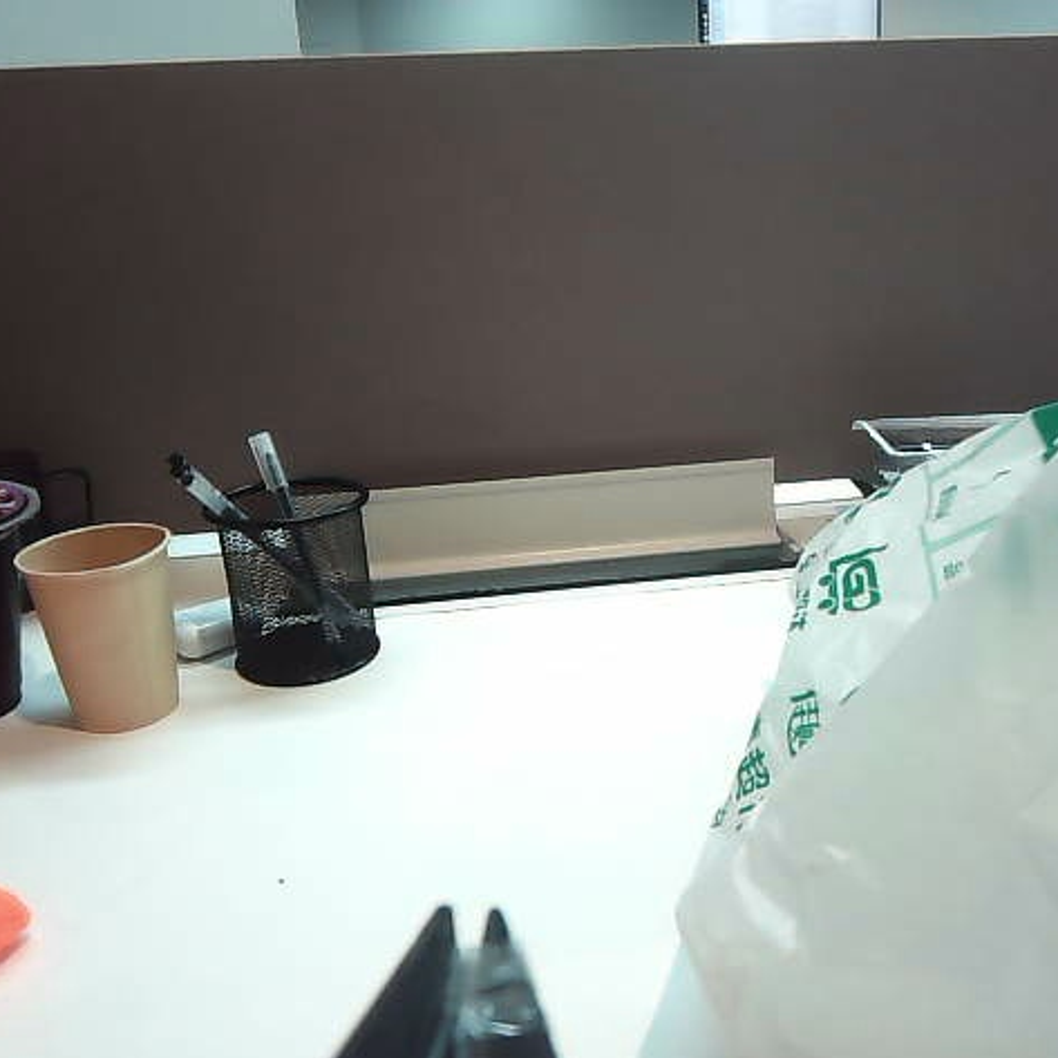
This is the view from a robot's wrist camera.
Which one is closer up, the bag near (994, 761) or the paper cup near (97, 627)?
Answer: bag
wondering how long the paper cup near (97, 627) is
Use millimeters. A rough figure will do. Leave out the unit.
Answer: 110
